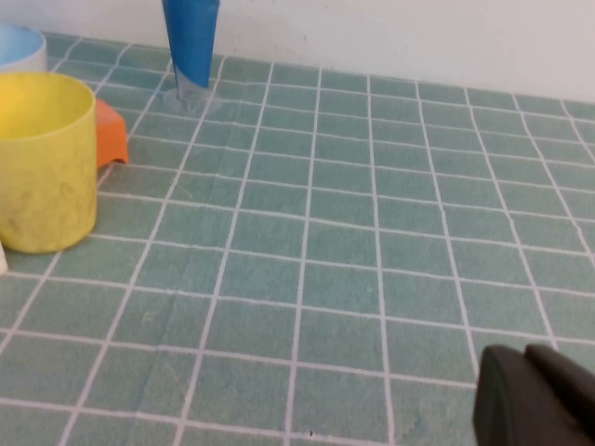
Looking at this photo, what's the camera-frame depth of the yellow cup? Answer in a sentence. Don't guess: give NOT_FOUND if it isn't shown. It's about 29.5cm away.
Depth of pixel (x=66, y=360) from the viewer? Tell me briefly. Roughly 28.7cm.
